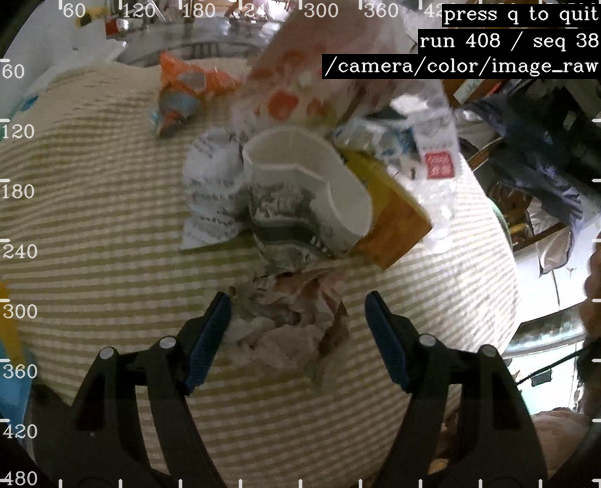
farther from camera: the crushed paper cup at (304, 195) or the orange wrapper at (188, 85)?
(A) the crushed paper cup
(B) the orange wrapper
(B) the orange wrapper
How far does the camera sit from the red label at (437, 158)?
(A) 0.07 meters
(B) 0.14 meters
(B) 0.14 meters
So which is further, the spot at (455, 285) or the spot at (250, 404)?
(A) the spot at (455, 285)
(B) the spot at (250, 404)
(A) the spot at (455, 285)
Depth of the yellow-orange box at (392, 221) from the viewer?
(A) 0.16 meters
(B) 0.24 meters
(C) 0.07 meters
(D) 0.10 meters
(A) 0.16 meters
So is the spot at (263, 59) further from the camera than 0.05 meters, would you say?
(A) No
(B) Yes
(B) Yes
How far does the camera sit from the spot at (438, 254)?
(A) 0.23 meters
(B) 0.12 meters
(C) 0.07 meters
(A) 0.23 meters
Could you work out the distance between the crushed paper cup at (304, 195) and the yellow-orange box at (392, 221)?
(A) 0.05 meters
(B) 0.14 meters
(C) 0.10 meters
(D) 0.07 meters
(D) 0.07 meters
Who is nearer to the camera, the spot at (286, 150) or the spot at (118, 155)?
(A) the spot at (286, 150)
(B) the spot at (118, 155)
(A) the spot at (286, 150)
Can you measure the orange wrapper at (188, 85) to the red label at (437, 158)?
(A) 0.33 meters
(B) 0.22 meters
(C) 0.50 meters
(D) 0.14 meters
(B) 0.22 meters
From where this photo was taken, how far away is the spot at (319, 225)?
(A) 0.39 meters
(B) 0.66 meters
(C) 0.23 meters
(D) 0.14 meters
(D) 0.14 meters
